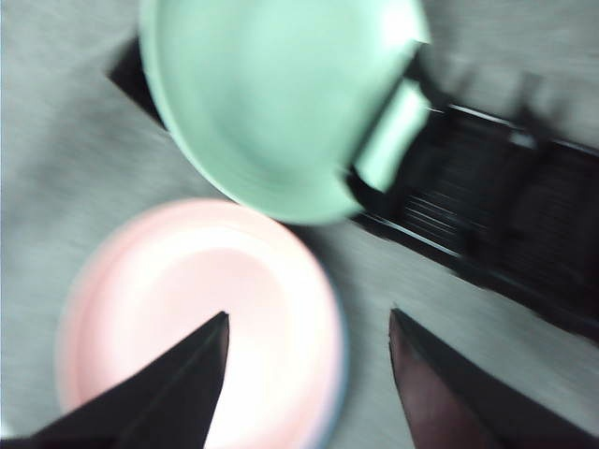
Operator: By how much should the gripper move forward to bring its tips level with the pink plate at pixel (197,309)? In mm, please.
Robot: About 175 millimeters, forward only.
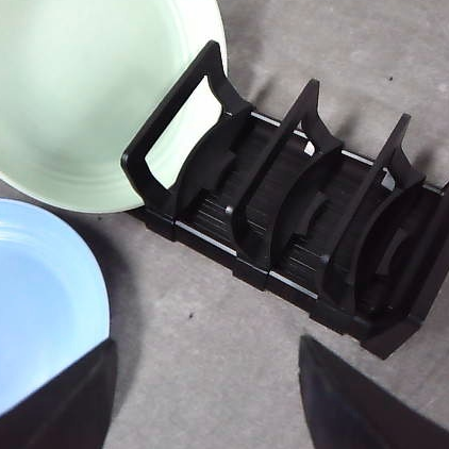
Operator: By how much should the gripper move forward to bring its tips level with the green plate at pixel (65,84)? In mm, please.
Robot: About 214 millimeters, forward only.
